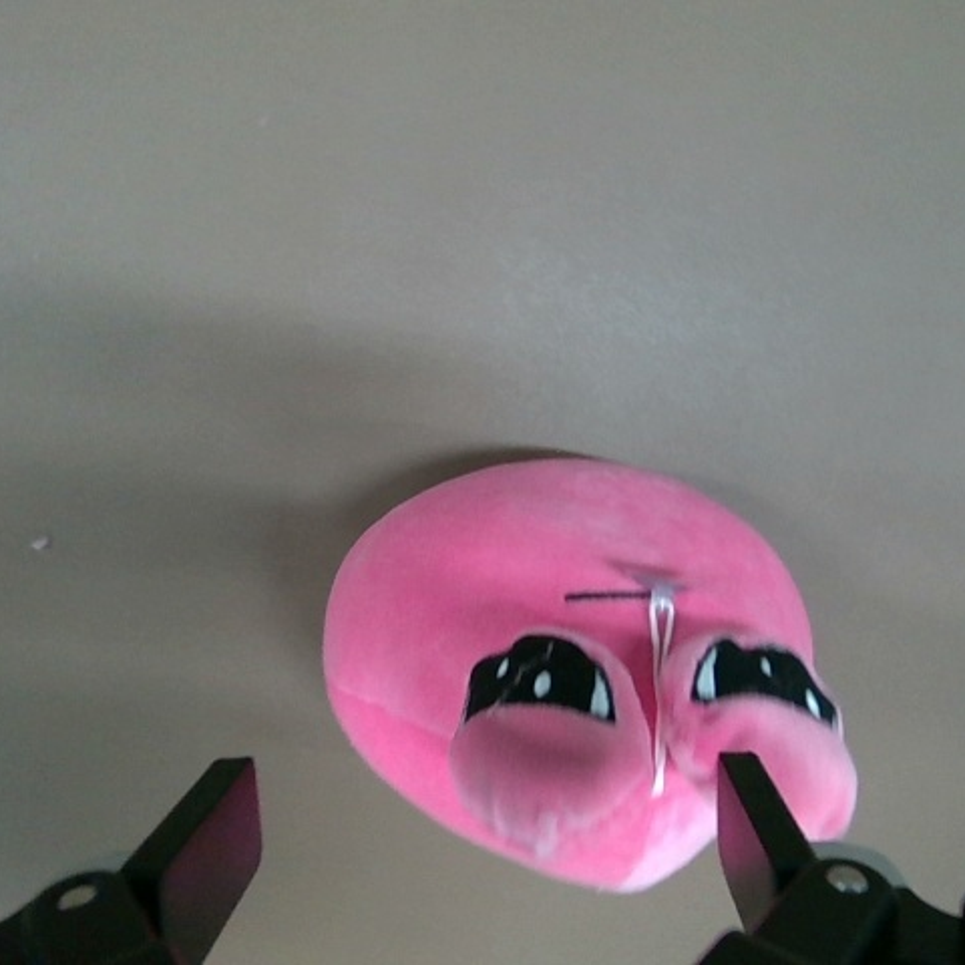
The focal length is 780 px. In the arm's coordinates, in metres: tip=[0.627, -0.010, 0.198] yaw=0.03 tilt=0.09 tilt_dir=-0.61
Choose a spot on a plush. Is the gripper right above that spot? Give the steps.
Plush: at (559, 632)
Spot straight below the gripper: (485, 708)
Offset right in the image: about 0.021 m
Offset up in the image: about 0.010 m
Image right, in the arm's axes = (cos(yaw), sin(yaw)) = (cos(0.03), sin(0.03)) = (1.000, 0.030)
Image up, in the arm's axes = (-sin(yaw), cos(yaw)) = (-0.030, 1.000)
Move = offset right * image right + offset up * image up = 0.021 * (1.000, 0.030) + 0.010 * (-0.030, 1.000) = (0.021, 0.011) m
New position = tip + move = (0.627, -0.010) + (0.021, 0.011) = (0.648, 0.001) m
Length of the move = sqrt(0.021^2 + 0.011^2) = 0.024 m
Lined up (within 0.02 m)? 0.024 >= 0.02, so no
